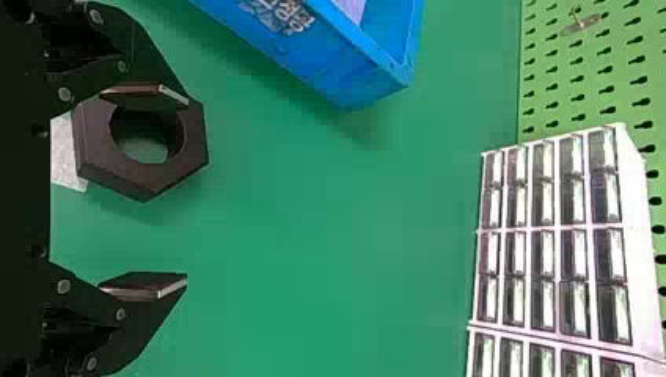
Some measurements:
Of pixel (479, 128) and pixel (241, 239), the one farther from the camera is pixel (479, 128).
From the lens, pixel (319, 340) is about 38.1 cm away.
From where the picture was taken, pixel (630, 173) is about 51.5 cm away.
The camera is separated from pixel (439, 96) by 60.5 cm.
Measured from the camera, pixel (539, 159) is 58.3 cm away.
